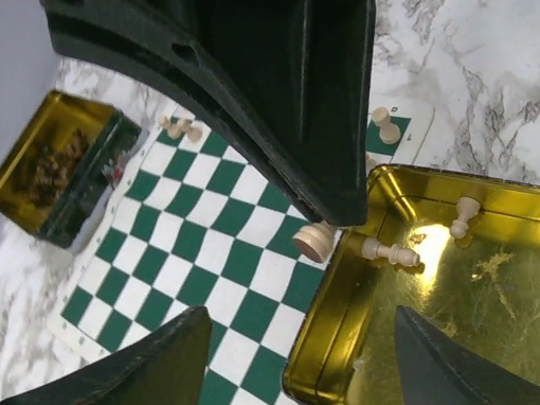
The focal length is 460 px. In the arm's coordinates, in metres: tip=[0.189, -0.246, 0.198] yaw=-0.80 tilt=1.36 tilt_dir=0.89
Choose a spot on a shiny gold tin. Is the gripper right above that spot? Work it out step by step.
Shiny gold tin: at (525, 286)
Going straight down, the gripper lands at: (446, 400)
Gap right in the image ≈ 0.060 m
Gap up in the image ≈ 0.065 m
Image right, in the arm's axes = (cos(yaw), sin(yaw)) = (cos(-0.80), sin(-0.80)) = (0.697, -0.717)
Image up, in the arm's axes = (-sin(yaw), cos(yaw)) = (0.717, 0.697)
Move = gap right * image right + gap up * image up = 0.060 * (0.697, -0.717) + 0.065 * (0.717, 0.697) = (0.088, 0.002) m
Target = tip + move = (0.189, -0.246) + (0.088, 0.002) = (0.277, -0.244) m
Distance to move = sqrt(0.088^2 + 0.002^2) = 0.088 m
Lined up (within 0.02 m)? 0.088 >= 0.02, so no
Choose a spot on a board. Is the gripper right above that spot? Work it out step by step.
Board: at (192, 246)
Going straight down, the gripper lands at: (446, 400)
Gap right in the image ≈ -0.223 m
Gap up in the image ≈ 0.161 m
Image right, in the arm's axes = (cos(yaw), sin(yaw)) = (cos(-0.80), sin(-0.80)) = (0.697, -0.717)
Image up, in the arm's axes = (-sin(yaw), cos(yaw)) = (0.717, 0.697)
Move = gap right * image right + gap up * image up = -0.223 * (0.697, -0.717) + 0.161 * (0.717, 0.697) = (-0.040, 0.272) m
Target = tip + move = (0.189, -0.246) + (-0.040, 0.272) = (0.149, 0.026) m
Distance to move = sqrt((-0.040)^2 + 0.272^2) = 0.275 m
Lined up (within 0.02 m)? 0.275 >= 0.02, so no
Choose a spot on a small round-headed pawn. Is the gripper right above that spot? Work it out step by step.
Small round-headed pawn: at (466, 206)
Going straight down, the gripper lands at: (446, 400)
Gap right in the image ≈ 0.036 m
Gap up in the image ≈ 0.123 m
Image right, in the arm's axes = (cos(yaw), sin(yaw)) = (cos(-0.80), sin(-0.80)) = (0.697, -0.717)
Image up, in the arm's axes = (-sin(yaw), cos(yaw)) = (0.717, 0.697)
Move = gap right * image right + gap up * image up = 0.036 * (0.697, -0.717) + 0.123 * (0.717, 0.697) = (0.113, 0.060) m
Target = tip + move = (0.189, -0.246) + (0.113, 0.060) = (0.302, -0.186) m
Distance to move = sqrt(0.113^2 + 0.060^2) = 0.128 m
Lined up (within 0.02 m)? 0.128 >= 0.02, so no
